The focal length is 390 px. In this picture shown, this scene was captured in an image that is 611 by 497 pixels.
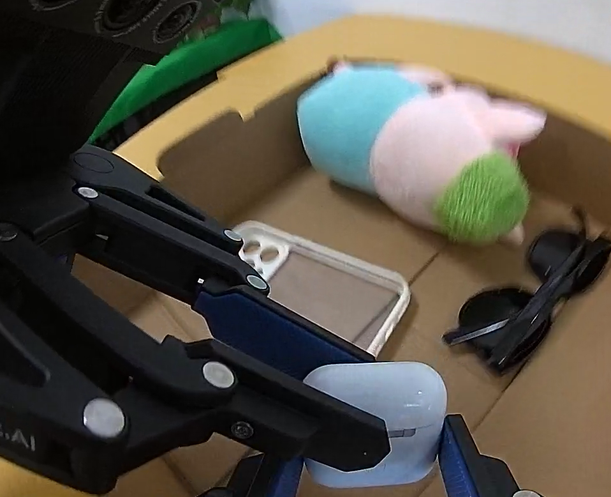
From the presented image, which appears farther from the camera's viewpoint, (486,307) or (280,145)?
(280,145)

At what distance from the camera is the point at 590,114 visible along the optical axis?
35.9 centimetres

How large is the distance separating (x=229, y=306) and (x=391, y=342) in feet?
0.458

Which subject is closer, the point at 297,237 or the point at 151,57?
the point at 151,57

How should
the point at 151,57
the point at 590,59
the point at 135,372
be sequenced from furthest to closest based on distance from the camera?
the point at 590,59, the point at 151,57, the point at 135,372

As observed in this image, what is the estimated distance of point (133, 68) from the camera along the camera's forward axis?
107 mm

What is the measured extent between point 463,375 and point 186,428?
0.574 feet

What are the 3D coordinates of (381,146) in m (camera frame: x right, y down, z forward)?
(0.047, -0.068, 0.247)

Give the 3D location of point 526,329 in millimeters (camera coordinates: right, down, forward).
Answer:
(118, 41, 183)

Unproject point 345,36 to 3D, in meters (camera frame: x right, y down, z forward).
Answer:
(0.062, -0.426, 0.697)

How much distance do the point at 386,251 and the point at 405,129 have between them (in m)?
0.087

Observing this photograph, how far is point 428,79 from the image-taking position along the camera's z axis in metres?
0.251

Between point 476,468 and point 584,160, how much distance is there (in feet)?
0.802

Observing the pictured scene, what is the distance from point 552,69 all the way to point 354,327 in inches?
20.18

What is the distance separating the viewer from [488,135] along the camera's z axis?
0.207 meters

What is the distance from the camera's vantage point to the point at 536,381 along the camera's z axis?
0.588 feet

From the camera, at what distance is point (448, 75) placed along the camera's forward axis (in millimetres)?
264

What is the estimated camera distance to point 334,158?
0.949 feet

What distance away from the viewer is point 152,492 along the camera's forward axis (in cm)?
19.7

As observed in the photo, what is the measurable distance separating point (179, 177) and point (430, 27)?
630 mm

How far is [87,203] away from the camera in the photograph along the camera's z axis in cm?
10.5

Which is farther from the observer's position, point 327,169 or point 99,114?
point 327,169

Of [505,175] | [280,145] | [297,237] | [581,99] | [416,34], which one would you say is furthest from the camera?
[416,34]
